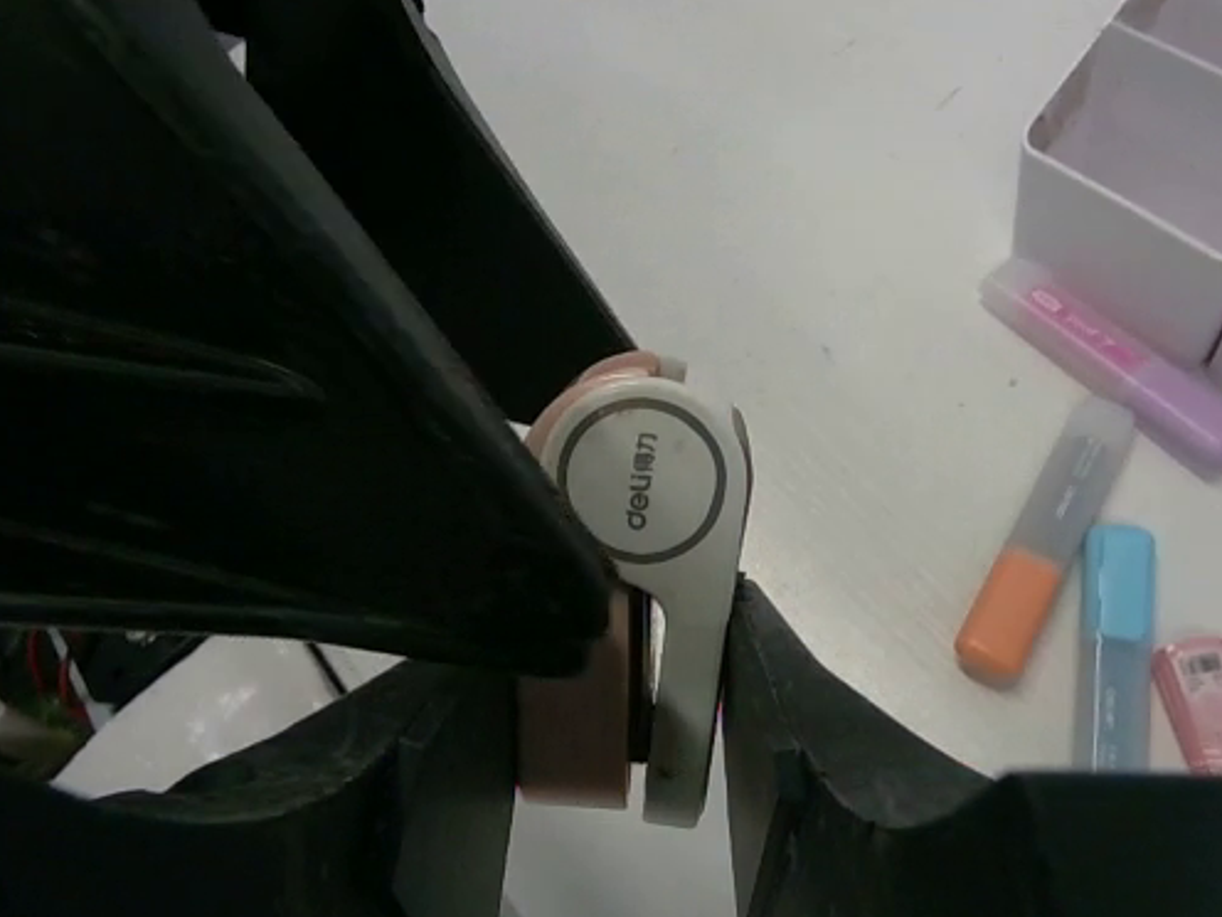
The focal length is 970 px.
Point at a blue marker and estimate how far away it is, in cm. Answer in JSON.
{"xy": [1117, 565], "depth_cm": 33.7}
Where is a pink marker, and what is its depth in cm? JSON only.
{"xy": [1100, 356], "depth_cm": 37.3}
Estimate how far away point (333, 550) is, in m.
0.089
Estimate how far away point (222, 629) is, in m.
0.090
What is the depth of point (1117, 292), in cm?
37.1
